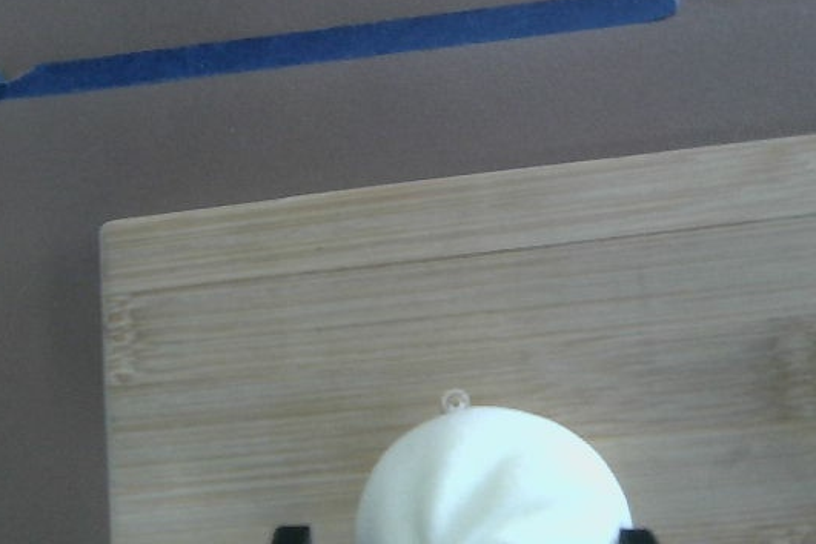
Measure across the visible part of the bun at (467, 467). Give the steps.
Real size ≈ 5.0 cm
Edge pixels: (374, 467), (609, 467)
Size in pixels = 609 - 374 = 235 px
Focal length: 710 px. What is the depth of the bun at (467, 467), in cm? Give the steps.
Depth = focal length * real size / size in pixels = 710 * 5.0 / 235 = 15.1 cm
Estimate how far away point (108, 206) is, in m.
0.204
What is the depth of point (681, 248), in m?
0.172
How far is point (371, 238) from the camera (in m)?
0.180
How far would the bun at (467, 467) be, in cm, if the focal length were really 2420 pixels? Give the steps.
Depth = focal length * real size / size in pixels = 2420 * 5.0 / 235 = 51.5 cm
